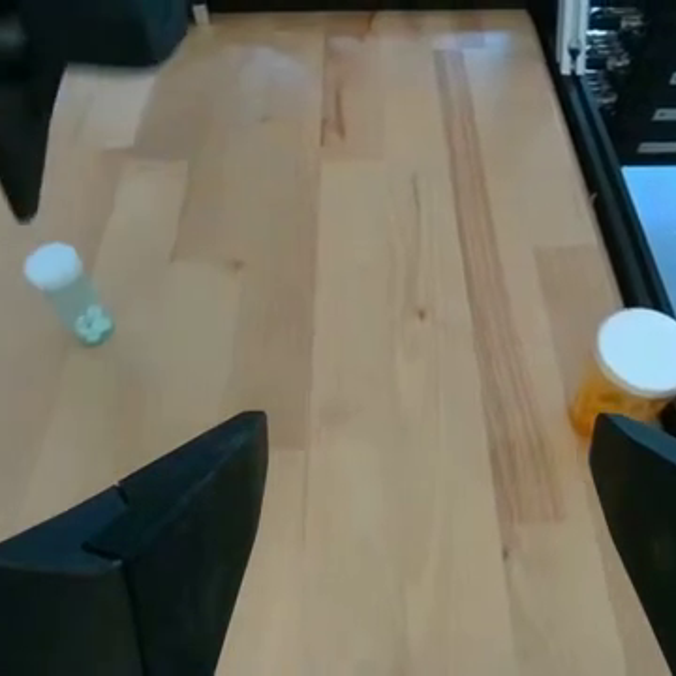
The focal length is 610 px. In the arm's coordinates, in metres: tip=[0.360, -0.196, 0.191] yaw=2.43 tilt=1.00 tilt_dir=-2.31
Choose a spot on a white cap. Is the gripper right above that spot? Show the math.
White cap: at (650, 357)
Where the gripper would land: (380, 658)
Gap right in the picture: about 0.120 m
Gap up in the picture: about 0.110 m
Picture right, in the arm's axes = (cos(yaw), sin(yaw)) = (cos(2.43), sin(2.43)) = (-0.757, 0.653)
Picture up, in the arm's axes = (-sin(yaw), cos(yaw)) = (-0.653, -0.757)
Move = gap right * picture right + gap up * picture up = 0.120 * (-0.757, 0.653) + 0.110 * (-0.653, -0.757) = (-0.163, -0.005) m
New position = tip + move = (0.360, -0.196) + (-0.163, -0.005) = (0.197, -0.201) m
Length of the move = sqrt((-0.163)^2 + (-0.005)^2) = 0.163 m
Lined up (within 0.02 m)? 0.163 >= 0.02, so no
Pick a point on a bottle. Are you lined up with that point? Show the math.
Bottle: at (57, 275)
Where the gripper would land: (380, 658)
Gap right in the picture: about -0.167 m
Gap up in the picture: about 0.164 m
Picture right, in the arm's axes = (cos(yaw), sin(yaw)) = (cos(2.43), sin(2.43)) = (-0.757, 0.653)
Picture up, in the arm's axes = (-sin(yaw), cos(yaw)) = (-0.653, -0.757)
Move = gap right * picture right + gap up * picture up = -0.167 * (-0.757, 0.653) + 0.164 * (-0.653, -0.757) = (0.019, -0.233) m
New position = tip + move = (0.360, -0.196) + (0.019, -0.233) = (0.379, -0.429) m
Length of the move = sqrt(0.019^2 + (-0.233)^2) = 0.234 m
Lined up (within 0.02 m)? 0.234 >= 0.02, so no
